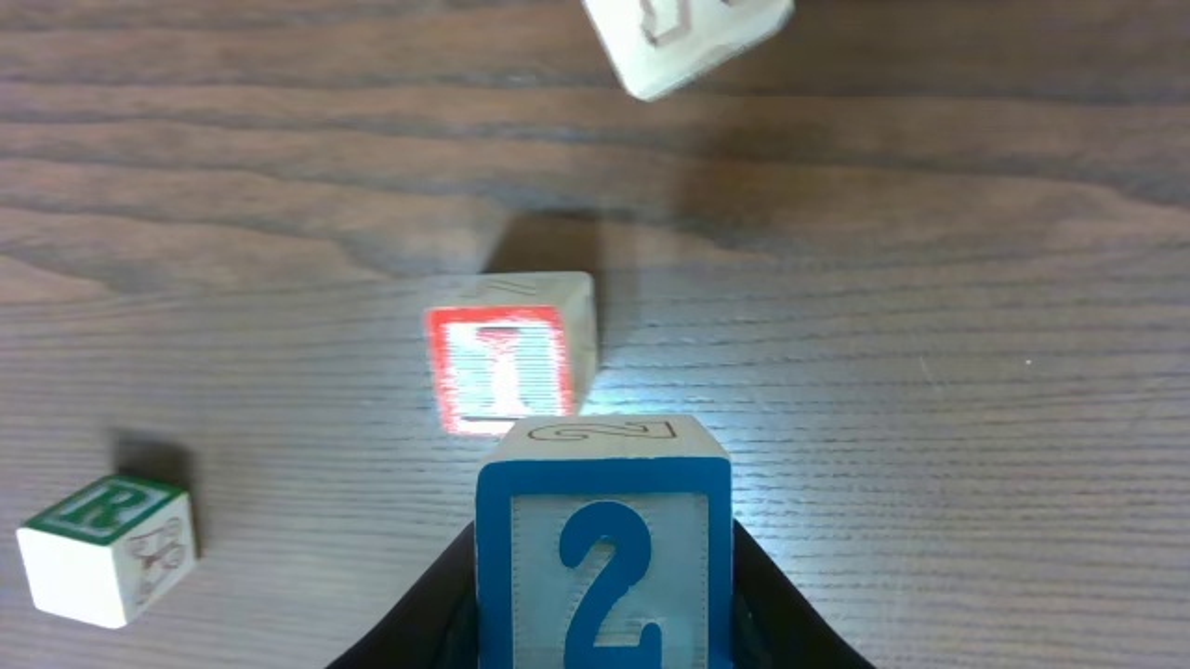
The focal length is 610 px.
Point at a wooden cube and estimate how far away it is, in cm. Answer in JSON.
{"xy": [105, 541], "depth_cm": 17.2}
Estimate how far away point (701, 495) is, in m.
0.075
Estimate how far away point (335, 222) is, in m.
0.156
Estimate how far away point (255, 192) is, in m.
0.157
